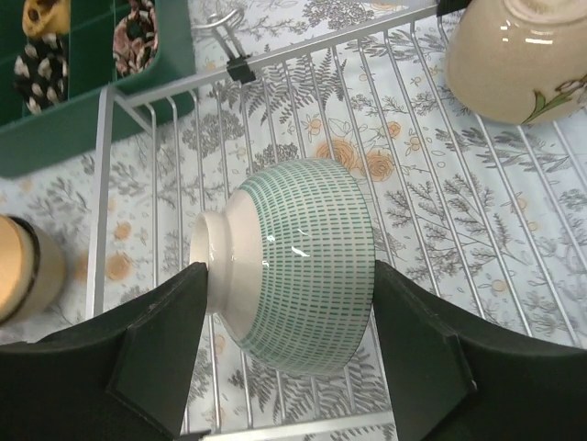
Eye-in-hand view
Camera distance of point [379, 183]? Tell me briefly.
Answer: Somewhere near 0.325 m.
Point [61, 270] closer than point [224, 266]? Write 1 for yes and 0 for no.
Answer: 0
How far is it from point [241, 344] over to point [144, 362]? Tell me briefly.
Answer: approx 0.074 m
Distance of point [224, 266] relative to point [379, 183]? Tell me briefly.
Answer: Straight line: 0.214 m.
